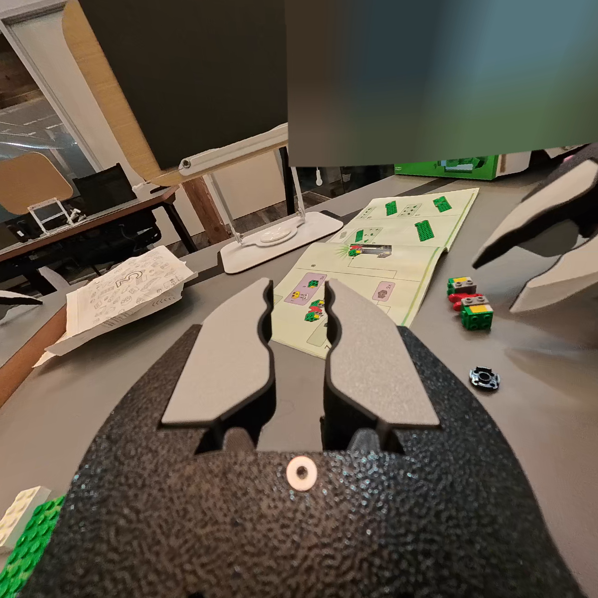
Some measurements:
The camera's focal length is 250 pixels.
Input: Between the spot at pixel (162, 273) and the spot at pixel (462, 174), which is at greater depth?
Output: The spot at pixel (462, 174)
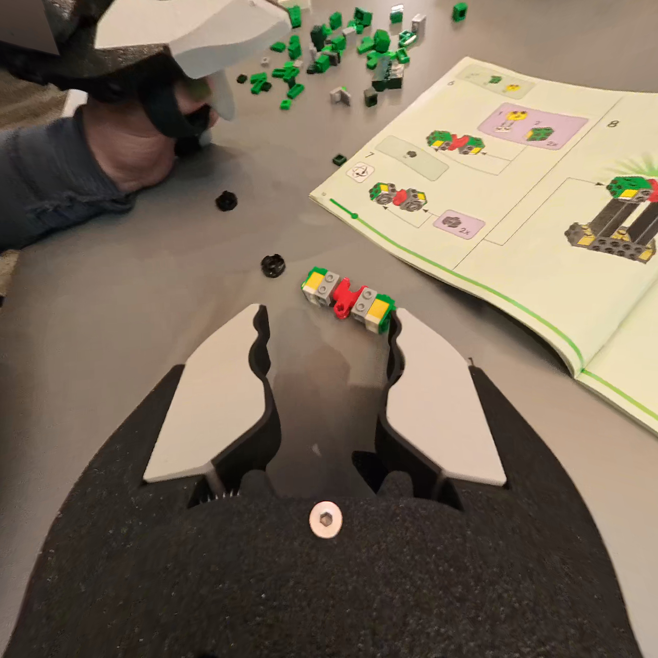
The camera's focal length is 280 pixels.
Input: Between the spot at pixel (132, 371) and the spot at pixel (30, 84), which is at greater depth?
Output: The spot at pixel (30, 84)
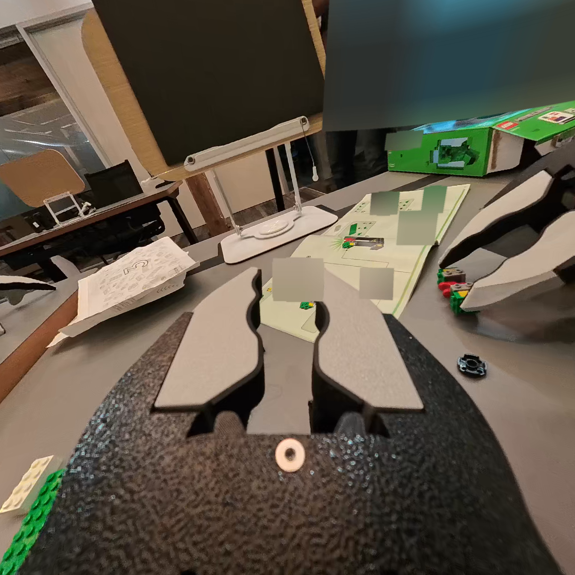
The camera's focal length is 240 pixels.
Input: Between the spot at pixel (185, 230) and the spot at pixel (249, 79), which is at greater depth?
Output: The spot at pixel (185, 230)
